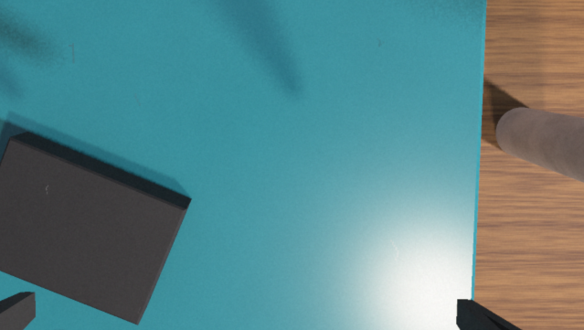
Question: More than 20 in between the camera and the box at pixel (77, 227)? True or false?
Answer: false

Question: what is distance of the surface at (41, 39) to the camera
Answer: 9.8 in

Question: Which of the surface at (158, 60) or the surface at (577, 247) is the shorter distance from the camera?
Answer: the surface at (158, 60)

Question: Estimate the camera's range to the surface at (518, 183).
Answer: 48.2 in

Question: How much distance separates the camera from the surface at (375, 271)?
Answer: 10.6 in

Question: Give the depth of the surface at (75, 19) relative to the camera.
Answer: 9.8 in

Question: Find the depth of the surface at (204, 39).
Answer: 9.9 in

Question: What distance is there between the box at pixel (77, 227) and the surface at (577, 247)?
Answer: 46.6 in

